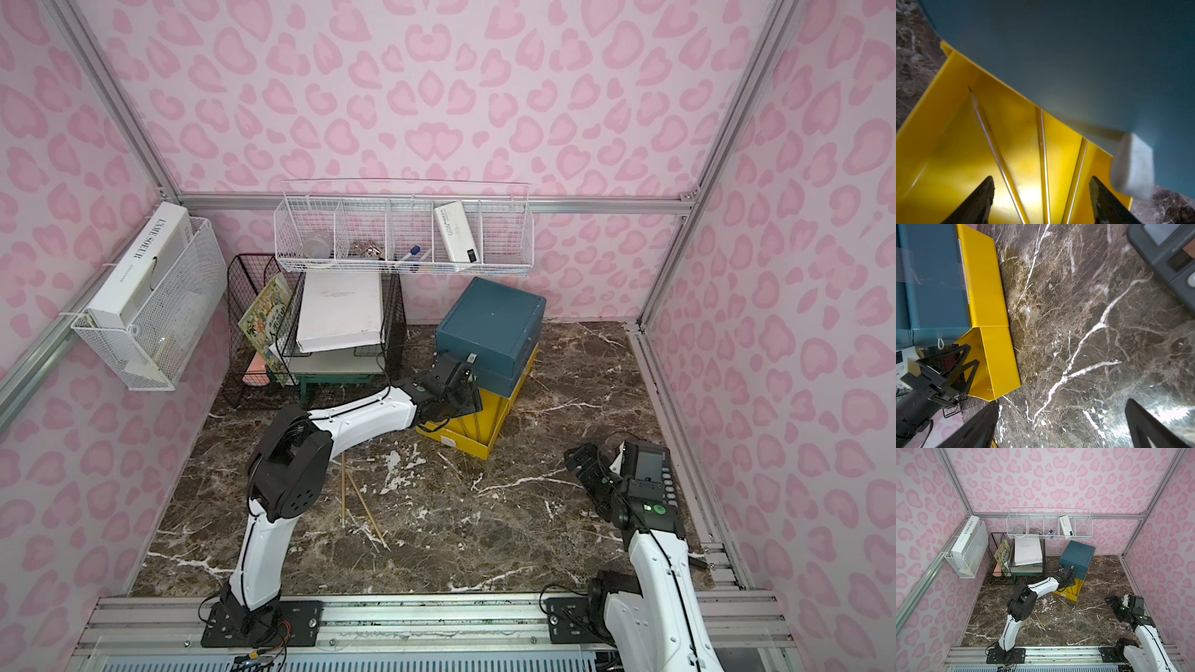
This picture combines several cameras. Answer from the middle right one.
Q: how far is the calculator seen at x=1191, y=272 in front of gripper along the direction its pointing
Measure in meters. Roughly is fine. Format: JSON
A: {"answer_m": 0.04}
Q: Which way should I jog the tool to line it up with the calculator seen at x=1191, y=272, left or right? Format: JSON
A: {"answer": "right"}
